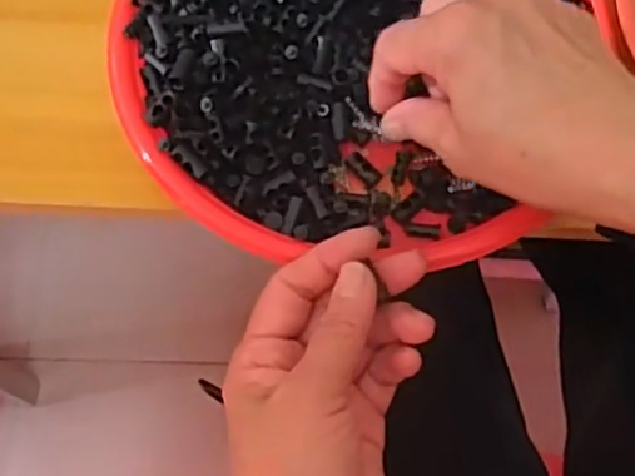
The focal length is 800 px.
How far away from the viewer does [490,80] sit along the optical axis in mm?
284

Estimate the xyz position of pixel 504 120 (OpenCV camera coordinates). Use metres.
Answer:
(0.067, -0.042, 0.282)

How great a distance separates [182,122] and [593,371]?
31.0 centimetres

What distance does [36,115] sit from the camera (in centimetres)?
41.0

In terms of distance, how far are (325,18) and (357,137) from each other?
0.197 ft

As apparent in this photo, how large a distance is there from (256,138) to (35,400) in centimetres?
60.4

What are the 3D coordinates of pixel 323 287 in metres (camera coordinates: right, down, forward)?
(0.003, 0.020, 0.330)

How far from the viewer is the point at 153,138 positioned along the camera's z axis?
14.47 inches

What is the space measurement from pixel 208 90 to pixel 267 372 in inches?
5.56

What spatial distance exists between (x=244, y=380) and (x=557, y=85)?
0.521 ft

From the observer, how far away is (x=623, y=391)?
495 millimetres

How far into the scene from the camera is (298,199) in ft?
1.18

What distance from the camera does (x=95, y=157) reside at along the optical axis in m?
0.41

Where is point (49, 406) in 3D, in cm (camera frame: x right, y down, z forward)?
(-28.5, 18.0, 87.1)

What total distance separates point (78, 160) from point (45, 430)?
548mm

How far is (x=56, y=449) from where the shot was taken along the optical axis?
86.7 centimetres

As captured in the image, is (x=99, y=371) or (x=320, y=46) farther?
(x=99, y=371)

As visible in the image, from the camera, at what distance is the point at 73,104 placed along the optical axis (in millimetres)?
417

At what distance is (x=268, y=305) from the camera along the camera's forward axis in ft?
1.08
